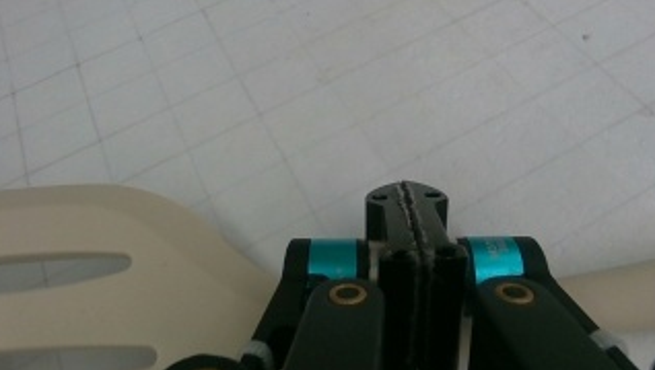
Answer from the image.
- Which sits further from the lens, point (242,38) or point (7,23)?
- Point (7,23)
- How far is point (279,301) from where the picture was taken (centimeters)?
- 7.3 centimetres
- does point (355,64) sit further than 30 centimetres away from the lens
(yes/no)
- No
- Would point (174,79) be more than 35 centimetres from the camera in this shot? (yes/no)
- No
- Where along the depth axis is point (157,317), counting from the camera (centimeters)?
- 9.6 centimetres
